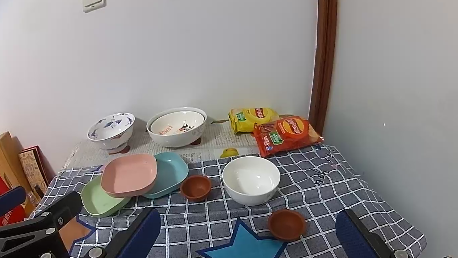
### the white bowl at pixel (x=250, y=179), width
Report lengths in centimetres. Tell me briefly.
The white bowl at pixel (x=250, y=179): about 12.1 cm.

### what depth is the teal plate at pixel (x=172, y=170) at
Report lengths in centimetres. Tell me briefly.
It's 52.0 cm away.

